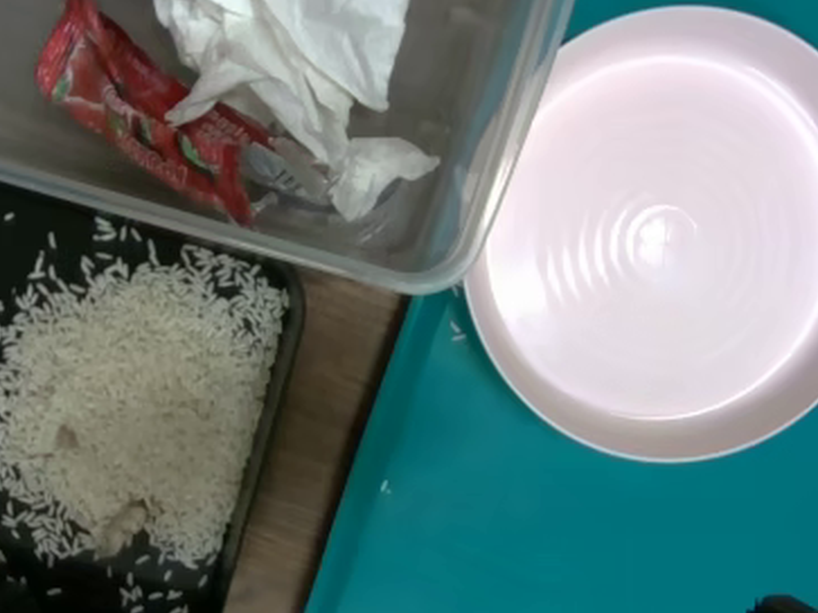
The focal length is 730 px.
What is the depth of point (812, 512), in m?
0.344
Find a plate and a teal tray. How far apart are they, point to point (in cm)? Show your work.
Plate: pixel (677, 282), depth ~ 32.3 cm
Teal tray: pixel (546, 573), depth ~ 33.9 cm
Gap in the image plane ~ 14.4 cm
Depth gap = 33.9 - 32.3 = 1.6 cm
Distance = sqrt(gap in the image plane**2 + depth gap**2) = sqrt(14.4**2 + 1.6**2) = 14.5 cm
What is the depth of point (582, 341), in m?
0.323
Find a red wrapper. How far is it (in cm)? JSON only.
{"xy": [102, 80], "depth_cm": 25.2}
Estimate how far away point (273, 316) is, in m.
0.312
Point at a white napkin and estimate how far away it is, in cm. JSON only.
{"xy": [287, 23], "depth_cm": 25.4}
